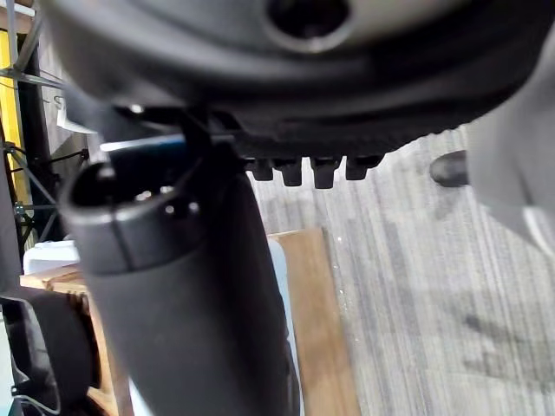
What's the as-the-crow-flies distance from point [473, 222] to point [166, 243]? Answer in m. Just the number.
0.634
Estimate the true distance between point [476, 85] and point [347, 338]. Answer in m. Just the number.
0.799
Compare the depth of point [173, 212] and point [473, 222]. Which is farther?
point [473, 222]
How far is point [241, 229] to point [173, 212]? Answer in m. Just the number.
0.018
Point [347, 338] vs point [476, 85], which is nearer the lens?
point [476, 85]
